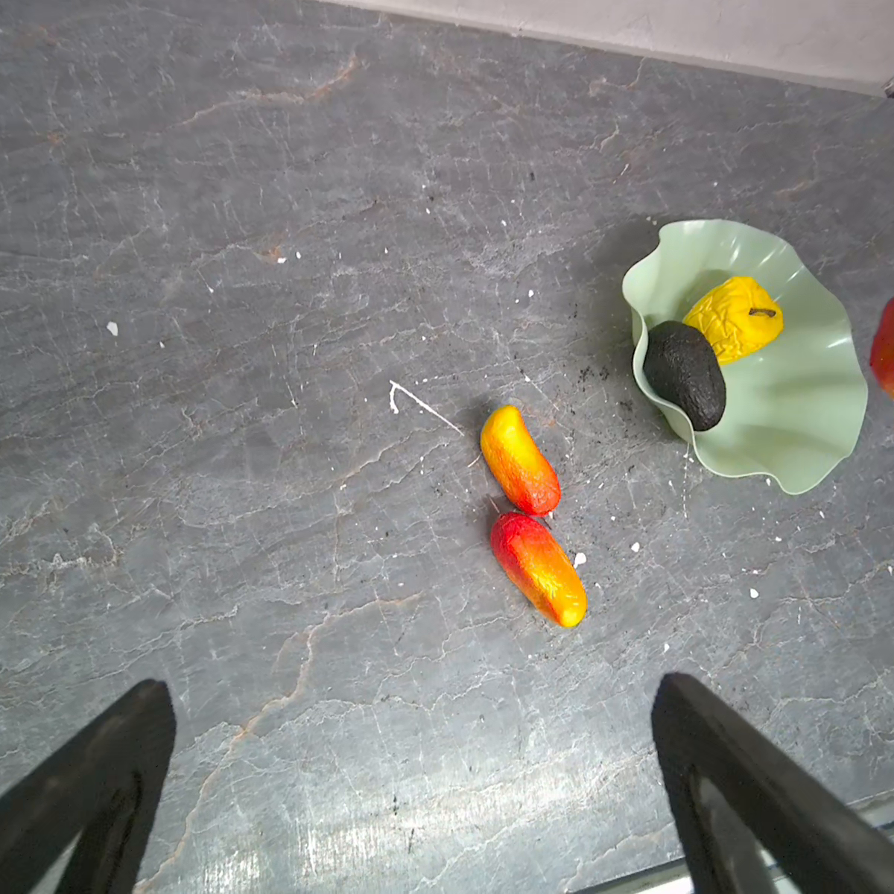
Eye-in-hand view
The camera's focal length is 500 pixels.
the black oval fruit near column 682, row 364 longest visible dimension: 8.7 cm
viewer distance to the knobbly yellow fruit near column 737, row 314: 40.9 cm
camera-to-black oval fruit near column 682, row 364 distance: 40.4 cm
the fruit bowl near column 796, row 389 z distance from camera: 44.6 cm
